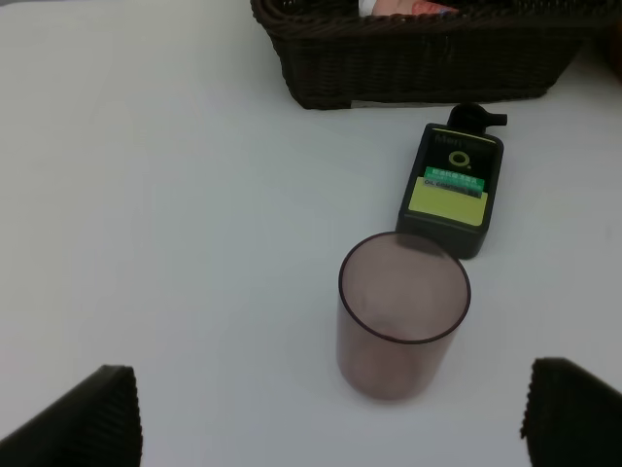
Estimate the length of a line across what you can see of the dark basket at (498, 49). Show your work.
Real size ≈ 24.5 cm
Opposite edges: (279, 54), (574, 54)
Size in the image = 574 − 279 = 295 px
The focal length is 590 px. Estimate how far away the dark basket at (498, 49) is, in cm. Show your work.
Distance = focal length × real size ÷ size in the image = 590 × 24.5 ÷ 295 = 49.0 cm
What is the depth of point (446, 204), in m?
0.425
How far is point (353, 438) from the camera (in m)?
0.364
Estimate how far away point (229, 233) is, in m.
0.454
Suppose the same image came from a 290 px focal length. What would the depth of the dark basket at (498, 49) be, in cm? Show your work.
Distance = focal length × real size ÷ size in the image = 290 × 24.5 ÷ 295 = 24.1 cm
